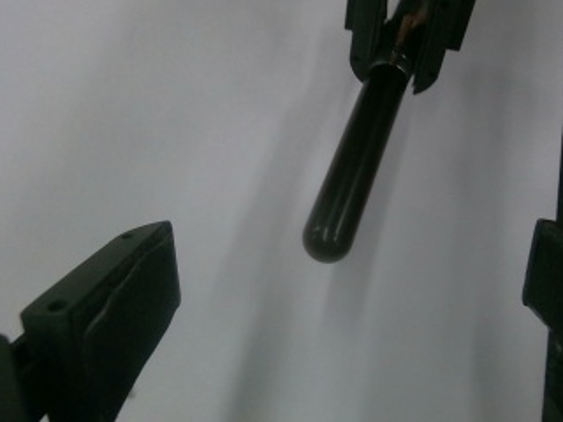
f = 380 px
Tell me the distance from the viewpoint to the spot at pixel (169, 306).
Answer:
9.1 centimetres
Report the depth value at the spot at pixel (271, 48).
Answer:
22.0 centimetres
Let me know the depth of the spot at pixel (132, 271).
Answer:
7.6 centimetres
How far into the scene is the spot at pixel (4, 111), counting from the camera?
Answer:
20.5 centimetres
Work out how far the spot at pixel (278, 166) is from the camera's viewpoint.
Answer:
19.2 centimetres
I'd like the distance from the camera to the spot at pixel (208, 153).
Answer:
19.5 centimetres
